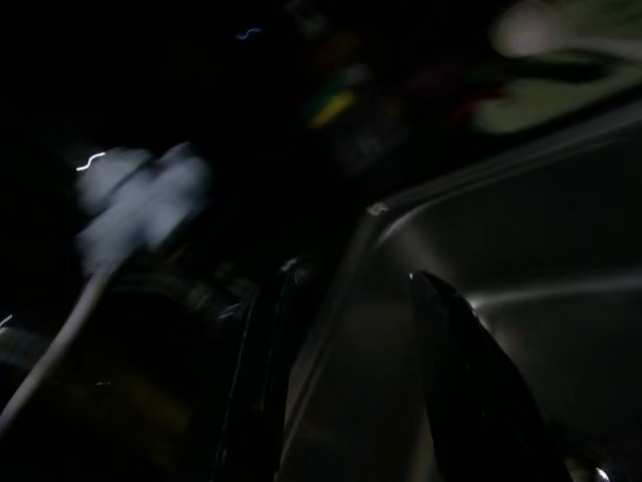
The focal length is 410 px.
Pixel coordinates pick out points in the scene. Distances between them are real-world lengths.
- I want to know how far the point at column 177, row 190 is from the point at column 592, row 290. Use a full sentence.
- The distance separating the point at column 177, row 190 and the point at column 592, row 290 is roughly 19.0 in.
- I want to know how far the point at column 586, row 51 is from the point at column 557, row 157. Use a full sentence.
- The distance separating the point at column 586, row 51 and the point at column 557, row 157 is roughly 5.6 in.
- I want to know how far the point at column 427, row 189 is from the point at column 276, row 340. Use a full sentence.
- The distance separating the point at column 427, row 189 and the point at column 276, row 340 is roughly 19.2 in.
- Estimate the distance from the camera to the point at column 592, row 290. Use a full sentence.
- The camera sees the point at column 592, row 290 at a depth of 19.3 in.
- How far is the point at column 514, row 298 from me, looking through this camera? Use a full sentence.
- The depth of the point at column 514, row 298 is 21.5 in.
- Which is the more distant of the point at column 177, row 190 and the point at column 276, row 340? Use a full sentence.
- Measured from the camera, the farther of the point at column 177, row 190 and the point at column 276, row 340 is the point at column 177, row 190.
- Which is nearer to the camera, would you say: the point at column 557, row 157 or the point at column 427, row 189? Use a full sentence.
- Weighing the point at column 557, row 157 against the point at column 427, row 189 for camera distance, the nearer is the point at column 557, row 157.
